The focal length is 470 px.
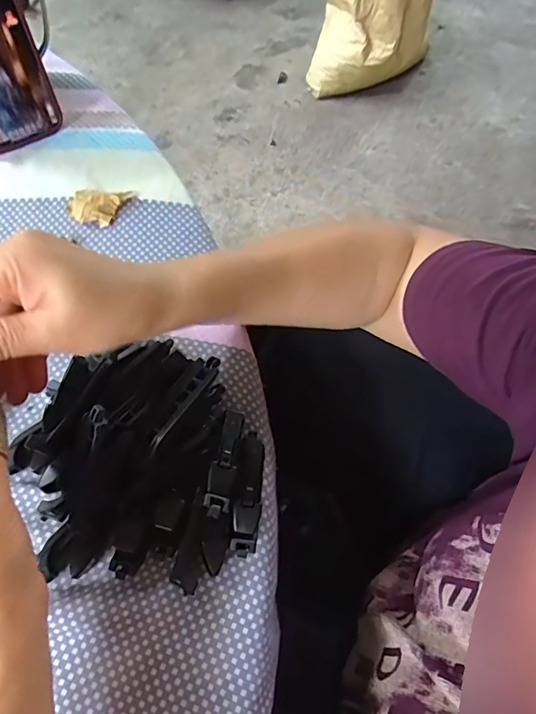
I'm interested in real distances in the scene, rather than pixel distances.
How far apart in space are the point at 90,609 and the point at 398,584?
23.9 cm

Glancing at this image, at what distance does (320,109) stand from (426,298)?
5.210ft

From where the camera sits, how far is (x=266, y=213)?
147.5 centimetres

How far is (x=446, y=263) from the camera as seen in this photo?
0.318 meters

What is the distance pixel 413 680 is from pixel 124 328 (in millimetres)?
258

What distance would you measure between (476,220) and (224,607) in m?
1.508

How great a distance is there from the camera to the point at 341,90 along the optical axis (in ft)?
5.667

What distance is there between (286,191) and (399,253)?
1.249 metres

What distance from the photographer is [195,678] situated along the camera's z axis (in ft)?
0.766

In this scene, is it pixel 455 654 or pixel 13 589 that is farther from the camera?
pixel 455 654

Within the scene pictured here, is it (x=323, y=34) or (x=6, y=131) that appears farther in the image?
(x=323, y=34)

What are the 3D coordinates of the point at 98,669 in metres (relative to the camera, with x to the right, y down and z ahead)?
(-0.091, 0.168, 0.230)

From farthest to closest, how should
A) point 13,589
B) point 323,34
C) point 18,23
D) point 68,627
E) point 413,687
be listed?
point 323,34 > point 18,23 > point 413,687 > point 68,627 > point 13,589

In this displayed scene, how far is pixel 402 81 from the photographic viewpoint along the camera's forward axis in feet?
5.725

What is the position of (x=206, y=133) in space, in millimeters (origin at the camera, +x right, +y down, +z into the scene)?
(-216, -739, 1610)

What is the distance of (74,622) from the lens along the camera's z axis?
234mm

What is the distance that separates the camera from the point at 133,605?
0.792ft

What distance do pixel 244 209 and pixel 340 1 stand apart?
75.3cm

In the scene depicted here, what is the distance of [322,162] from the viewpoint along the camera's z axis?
158.0 centimetres

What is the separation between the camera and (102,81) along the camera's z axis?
183.8cm

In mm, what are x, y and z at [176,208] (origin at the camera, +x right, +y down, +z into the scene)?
(-77, -119, 382)

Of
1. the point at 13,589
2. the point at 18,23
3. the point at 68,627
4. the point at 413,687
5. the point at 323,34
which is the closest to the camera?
the point at 13,589

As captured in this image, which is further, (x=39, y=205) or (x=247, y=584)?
(x=39, y=205)
